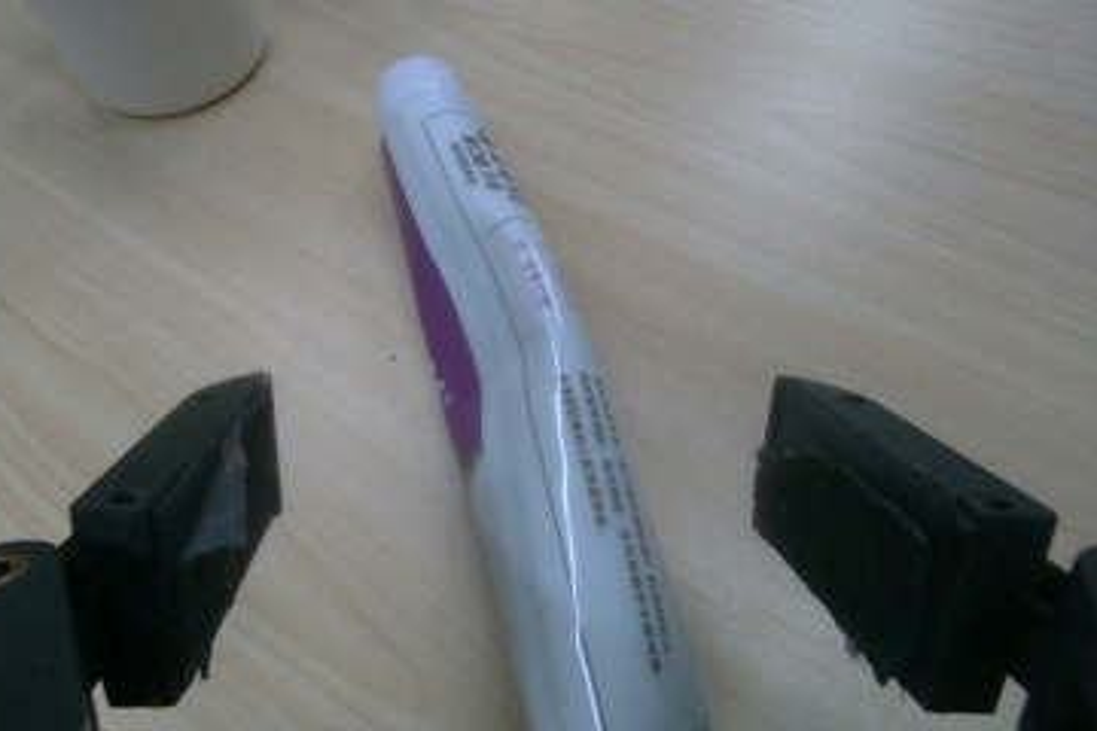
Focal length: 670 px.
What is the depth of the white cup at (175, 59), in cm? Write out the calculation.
Physical span ≈ 6.5 cm
Edges: (62, 59), (260, 59)
Span in the image = 260 − 62 = 198 px
Distance = focal length × physical span / span in the image = 670 × 6.5 / 198 = 22.0 cm
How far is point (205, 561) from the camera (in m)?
0.071
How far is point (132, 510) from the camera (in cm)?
6.0
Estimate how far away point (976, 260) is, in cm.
16.7
